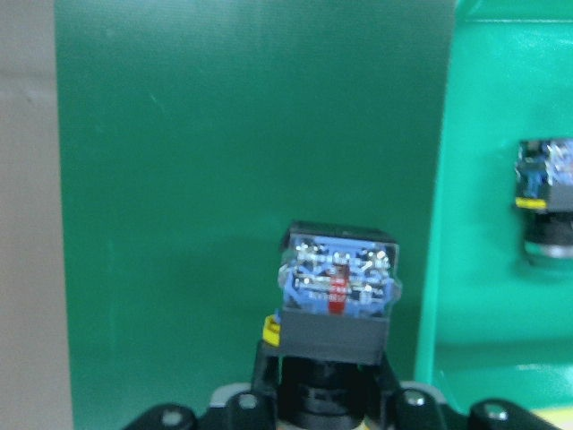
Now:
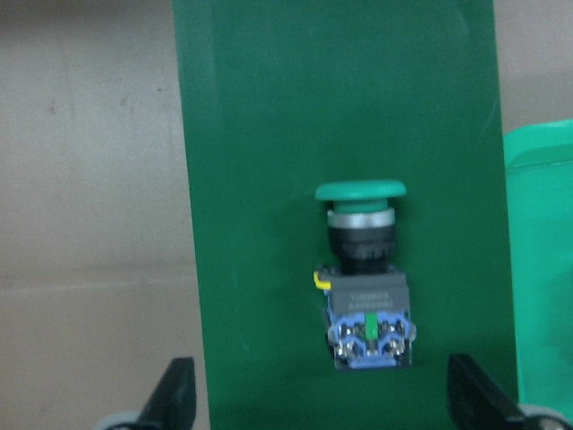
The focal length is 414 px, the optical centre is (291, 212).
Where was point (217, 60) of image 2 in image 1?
out of view
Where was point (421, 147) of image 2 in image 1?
out of view
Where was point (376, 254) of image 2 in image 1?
moved
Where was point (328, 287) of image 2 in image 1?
moved
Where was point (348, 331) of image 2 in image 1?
moved
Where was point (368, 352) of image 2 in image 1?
moved
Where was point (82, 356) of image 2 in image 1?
out of view
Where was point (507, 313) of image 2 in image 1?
[427, 139]
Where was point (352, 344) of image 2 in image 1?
moved
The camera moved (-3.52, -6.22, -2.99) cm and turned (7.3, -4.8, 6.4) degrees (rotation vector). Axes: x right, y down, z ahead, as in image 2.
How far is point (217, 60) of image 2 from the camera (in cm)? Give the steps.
Match in image 1: out of view, so can't triangulate
Depth ≈ 18.6 cm
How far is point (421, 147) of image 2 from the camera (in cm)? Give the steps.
Match in image 1: out of view, so can't triangulate
Depth ≈ 18.9 cm
